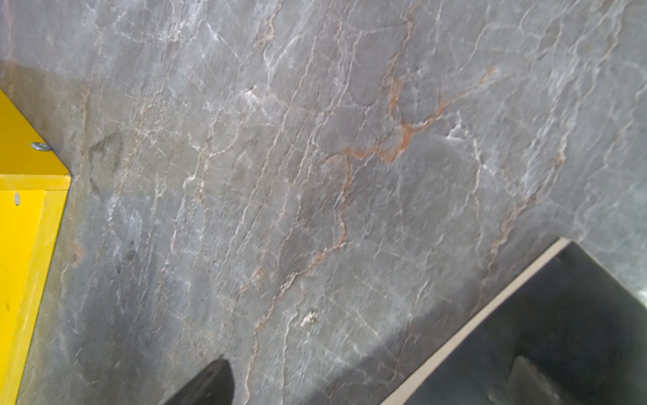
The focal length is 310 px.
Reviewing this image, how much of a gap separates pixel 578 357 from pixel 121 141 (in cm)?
25.7

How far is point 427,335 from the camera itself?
0.116 m

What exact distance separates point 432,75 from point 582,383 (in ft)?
0.344

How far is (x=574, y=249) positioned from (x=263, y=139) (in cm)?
13.4

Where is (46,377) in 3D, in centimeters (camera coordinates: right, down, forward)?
(-22.6, 13.7, 29.4)

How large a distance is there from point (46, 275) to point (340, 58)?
0.294 meters

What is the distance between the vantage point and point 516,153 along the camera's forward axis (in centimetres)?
9.6

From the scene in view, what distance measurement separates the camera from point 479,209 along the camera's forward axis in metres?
0.104

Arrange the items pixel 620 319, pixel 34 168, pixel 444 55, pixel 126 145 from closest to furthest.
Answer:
1. pixel 620 319
2. pixel 444 55
3. pixel 126 145
4. pixel 34 168

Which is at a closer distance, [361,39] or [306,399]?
[361,39]

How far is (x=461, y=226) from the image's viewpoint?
10.7 cm

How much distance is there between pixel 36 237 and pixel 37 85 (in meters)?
0.110

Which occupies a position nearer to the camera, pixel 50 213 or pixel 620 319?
pixel 620 319

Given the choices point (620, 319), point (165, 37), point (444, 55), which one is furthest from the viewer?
point (165, 37)

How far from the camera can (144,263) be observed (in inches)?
8.39

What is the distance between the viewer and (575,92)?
86mm

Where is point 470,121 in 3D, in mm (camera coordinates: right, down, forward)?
(54, -28, 104)

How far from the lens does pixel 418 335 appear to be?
0.118 m

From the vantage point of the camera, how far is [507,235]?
0.099 meters

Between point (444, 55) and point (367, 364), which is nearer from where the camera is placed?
point (444, 55)

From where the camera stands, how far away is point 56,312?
27.8 cm

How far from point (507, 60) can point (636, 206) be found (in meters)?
0.059

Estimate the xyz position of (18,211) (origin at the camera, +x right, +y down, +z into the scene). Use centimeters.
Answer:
(-22.5, 0.6, 27.0)
